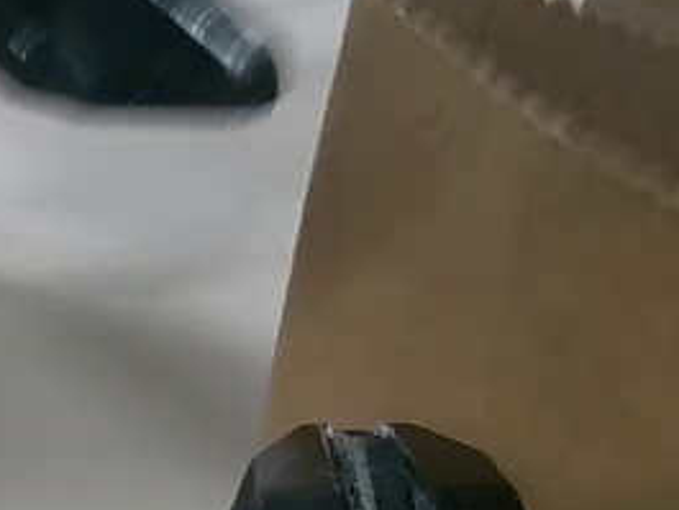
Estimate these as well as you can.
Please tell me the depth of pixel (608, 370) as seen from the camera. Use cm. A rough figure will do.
The estimated depth of pixel (608, 370) from the camera is 8 cm.

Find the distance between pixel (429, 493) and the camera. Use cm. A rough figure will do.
The distance between the lens and pixel (429, 493) is 7 cm.

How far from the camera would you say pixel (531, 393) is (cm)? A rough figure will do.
Along the camera's viewing axis, pixel (531, 393) is 8 cm out.

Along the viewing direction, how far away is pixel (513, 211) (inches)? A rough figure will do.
Seen from the camera, pixel (513, 211) lies at a depth of 3 in.

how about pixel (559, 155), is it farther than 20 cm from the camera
no

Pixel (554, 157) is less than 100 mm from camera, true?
yes

